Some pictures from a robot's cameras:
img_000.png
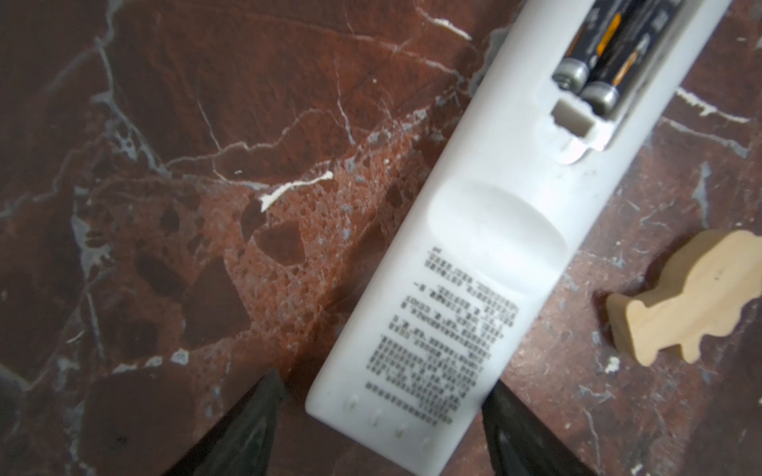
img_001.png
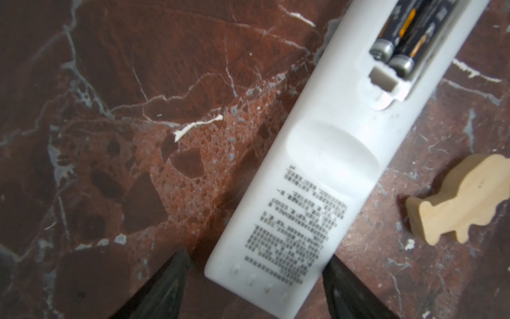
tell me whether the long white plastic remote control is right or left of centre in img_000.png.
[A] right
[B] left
A
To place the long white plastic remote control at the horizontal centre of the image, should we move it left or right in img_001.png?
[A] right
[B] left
B
